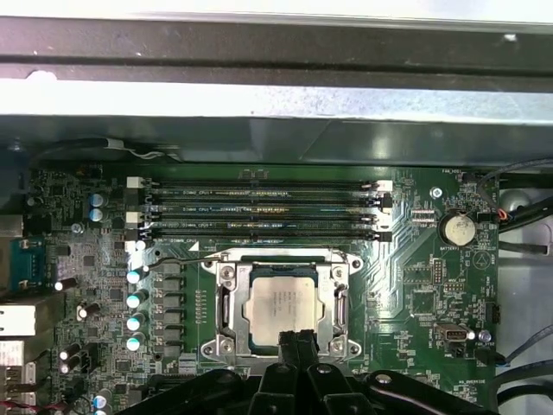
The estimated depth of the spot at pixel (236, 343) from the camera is 21 centimeters.
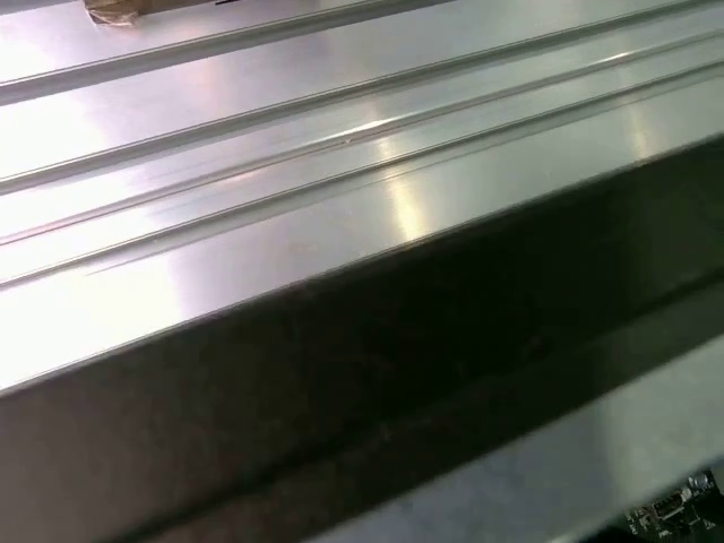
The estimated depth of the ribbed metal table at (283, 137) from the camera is 20 centimeters.
